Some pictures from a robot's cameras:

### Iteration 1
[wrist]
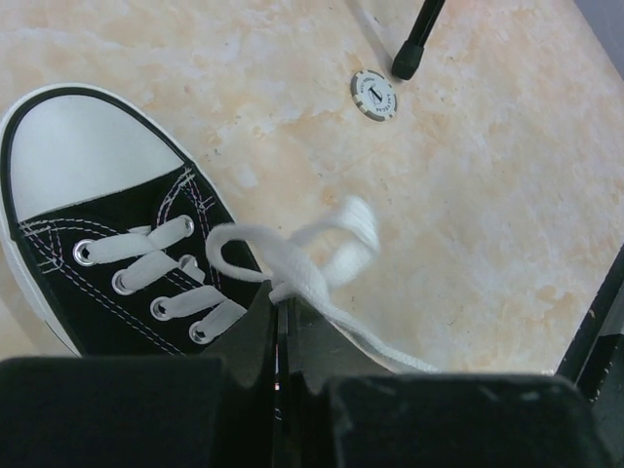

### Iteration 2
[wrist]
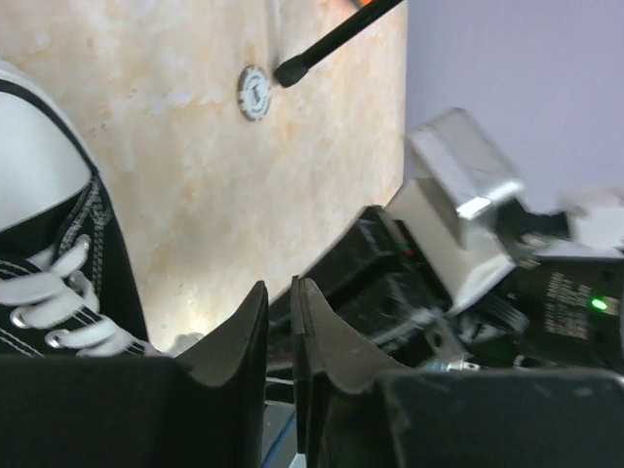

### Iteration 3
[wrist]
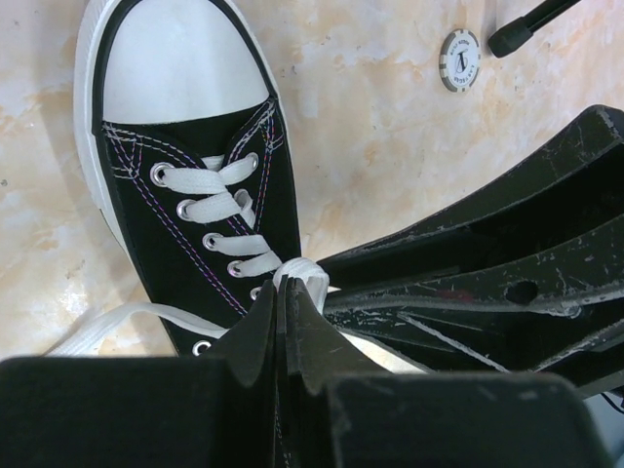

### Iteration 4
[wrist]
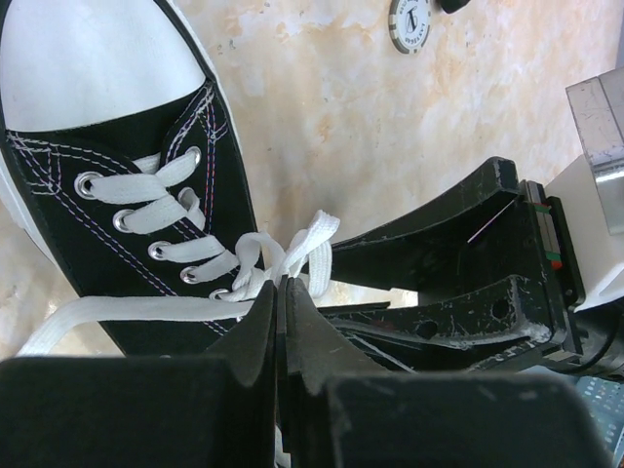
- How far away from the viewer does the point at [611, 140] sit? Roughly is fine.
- 5 in
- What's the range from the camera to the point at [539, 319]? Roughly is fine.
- 6 in
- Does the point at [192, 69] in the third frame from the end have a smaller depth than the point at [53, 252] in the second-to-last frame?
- Nope
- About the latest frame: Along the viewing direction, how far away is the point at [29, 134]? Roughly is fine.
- 5 in
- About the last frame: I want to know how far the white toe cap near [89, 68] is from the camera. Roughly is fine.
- 5 in
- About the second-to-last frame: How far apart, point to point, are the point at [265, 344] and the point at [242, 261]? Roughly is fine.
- 4 in
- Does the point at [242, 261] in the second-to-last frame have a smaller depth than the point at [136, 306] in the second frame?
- Yep
